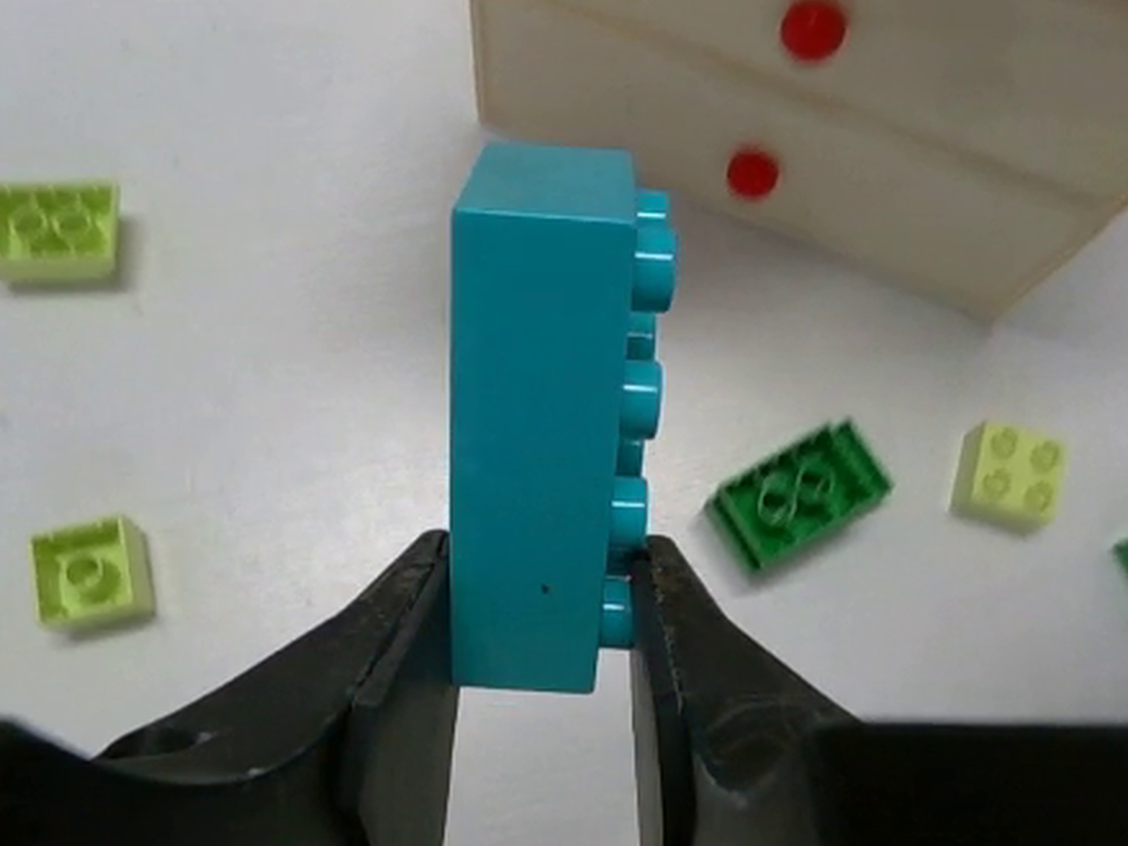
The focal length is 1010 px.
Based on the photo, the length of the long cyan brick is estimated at 7cm.
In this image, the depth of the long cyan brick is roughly 12cm.
